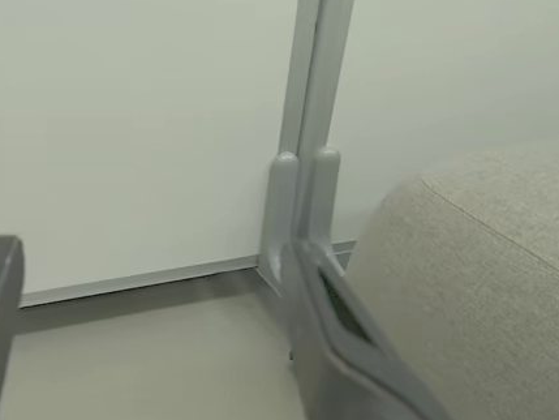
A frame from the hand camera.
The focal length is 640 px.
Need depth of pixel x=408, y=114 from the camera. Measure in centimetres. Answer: 95.7
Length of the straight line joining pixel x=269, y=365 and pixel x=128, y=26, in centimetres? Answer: 46.3
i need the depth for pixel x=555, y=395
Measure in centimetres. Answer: 47.6
